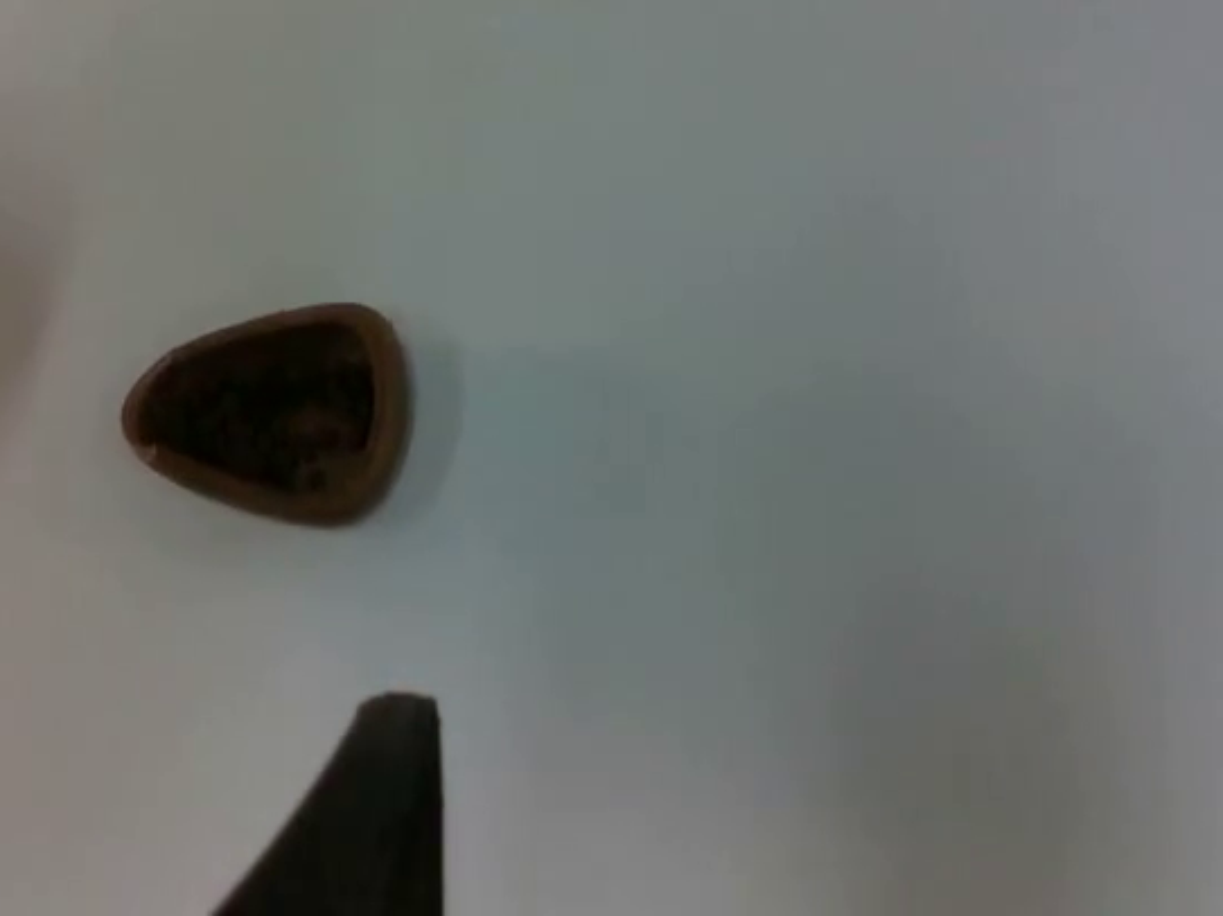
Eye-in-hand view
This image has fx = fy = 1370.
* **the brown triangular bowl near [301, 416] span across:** 0.066 metres.
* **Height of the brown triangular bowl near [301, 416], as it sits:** 0.025 metres.
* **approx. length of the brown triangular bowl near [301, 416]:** 0.095 metres.
